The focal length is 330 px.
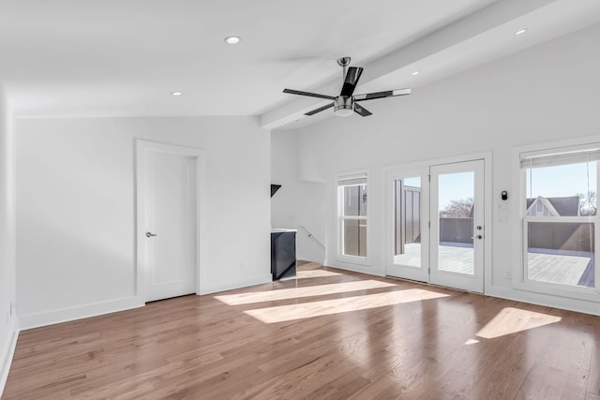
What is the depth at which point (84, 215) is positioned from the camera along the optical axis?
387 cm

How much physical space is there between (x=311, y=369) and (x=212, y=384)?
0.77m

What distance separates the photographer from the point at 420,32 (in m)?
3.39

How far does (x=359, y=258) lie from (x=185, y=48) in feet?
17.6

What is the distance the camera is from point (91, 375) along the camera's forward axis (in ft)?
8.39

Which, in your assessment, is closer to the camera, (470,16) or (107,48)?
(107,48)

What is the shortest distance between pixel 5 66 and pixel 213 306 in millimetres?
3249

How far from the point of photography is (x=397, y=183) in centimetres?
618

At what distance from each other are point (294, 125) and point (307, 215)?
227 cm

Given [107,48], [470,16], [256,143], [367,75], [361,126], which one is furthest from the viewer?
[361,126]

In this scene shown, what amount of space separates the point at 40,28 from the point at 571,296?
5.81 metres

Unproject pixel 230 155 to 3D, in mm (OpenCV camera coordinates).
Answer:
(-1145, -723, 5363)

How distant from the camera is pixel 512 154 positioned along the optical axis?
4648 mm

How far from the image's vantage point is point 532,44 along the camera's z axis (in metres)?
4.42

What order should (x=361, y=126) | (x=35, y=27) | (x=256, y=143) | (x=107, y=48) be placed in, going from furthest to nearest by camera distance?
1. (x=361, y=126)
2. (x=256, y=143)
3. (x=107, y=48)
4. (x=35, y=27)

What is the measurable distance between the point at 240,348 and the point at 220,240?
2392 millimetres

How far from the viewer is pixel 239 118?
18.0ft

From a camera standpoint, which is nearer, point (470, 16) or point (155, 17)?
point (155, 17)

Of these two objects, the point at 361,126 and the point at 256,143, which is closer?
the point at 256,143

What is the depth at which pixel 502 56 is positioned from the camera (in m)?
4.73

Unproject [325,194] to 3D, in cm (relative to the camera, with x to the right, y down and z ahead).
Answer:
(60, -13, 765)

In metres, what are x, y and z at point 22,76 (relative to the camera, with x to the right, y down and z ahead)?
(-2.09, -0.94, 2.47)

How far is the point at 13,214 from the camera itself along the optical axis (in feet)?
11.0
